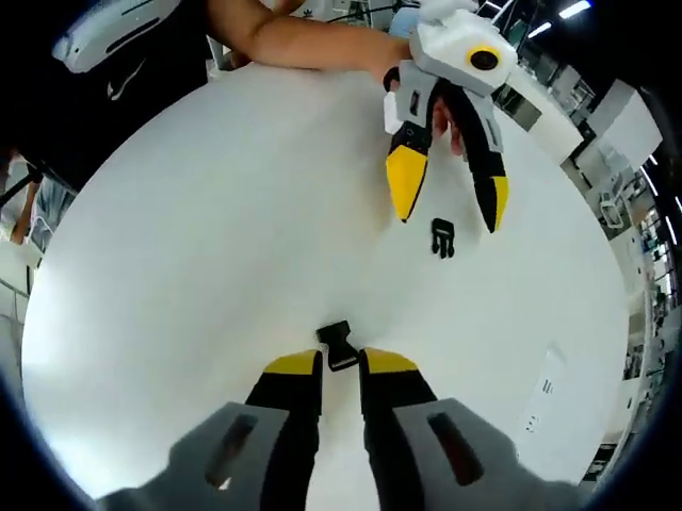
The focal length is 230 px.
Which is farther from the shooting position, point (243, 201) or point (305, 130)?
point (305, 130)

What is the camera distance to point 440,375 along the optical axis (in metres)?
0.12

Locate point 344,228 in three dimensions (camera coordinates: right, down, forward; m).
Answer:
(0.003, -0.018, 0.158)

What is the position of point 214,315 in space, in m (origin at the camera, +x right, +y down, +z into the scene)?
(-0.080, 0.040, 0.125)

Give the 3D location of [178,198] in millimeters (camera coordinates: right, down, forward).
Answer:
(-139, -47, 153)

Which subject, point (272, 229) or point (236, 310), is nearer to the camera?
point (236, 310)

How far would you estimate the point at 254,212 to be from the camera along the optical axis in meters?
0.15

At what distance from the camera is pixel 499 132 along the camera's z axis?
14.5 centimetres

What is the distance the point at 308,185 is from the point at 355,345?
12.1 cm

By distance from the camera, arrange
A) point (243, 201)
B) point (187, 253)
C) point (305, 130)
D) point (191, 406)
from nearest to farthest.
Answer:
1. point (191, 406)
2. point (187, 253)
3. point (243, 201)
4. point (305, 130)

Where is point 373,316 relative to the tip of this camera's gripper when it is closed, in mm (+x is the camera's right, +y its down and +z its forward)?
(10, -16, 9)

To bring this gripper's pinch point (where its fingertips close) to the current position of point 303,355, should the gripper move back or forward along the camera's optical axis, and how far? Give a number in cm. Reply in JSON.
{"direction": "back", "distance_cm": 2.6}

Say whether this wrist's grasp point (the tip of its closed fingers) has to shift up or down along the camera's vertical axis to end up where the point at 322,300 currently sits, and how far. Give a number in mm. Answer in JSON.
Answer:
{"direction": "up", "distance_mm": 26}

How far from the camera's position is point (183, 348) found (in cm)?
11.3

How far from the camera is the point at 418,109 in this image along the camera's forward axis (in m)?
0.13

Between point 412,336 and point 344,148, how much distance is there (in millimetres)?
166

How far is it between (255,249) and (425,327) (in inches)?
4.95

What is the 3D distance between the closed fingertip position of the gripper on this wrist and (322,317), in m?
0.03

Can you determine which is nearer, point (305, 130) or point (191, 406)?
point (191, 406)

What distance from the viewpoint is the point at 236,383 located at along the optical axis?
11.0 cm

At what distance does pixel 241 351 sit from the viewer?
11.9 cm

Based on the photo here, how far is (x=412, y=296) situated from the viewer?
5.67 inches

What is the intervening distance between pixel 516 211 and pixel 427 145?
154 mm

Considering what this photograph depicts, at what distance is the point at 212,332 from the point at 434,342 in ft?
0.47

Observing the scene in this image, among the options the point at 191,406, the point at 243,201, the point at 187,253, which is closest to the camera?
the point at 191,406

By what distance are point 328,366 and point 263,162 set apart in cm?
16.6

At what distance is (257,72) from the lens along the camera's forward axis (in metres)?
0.25
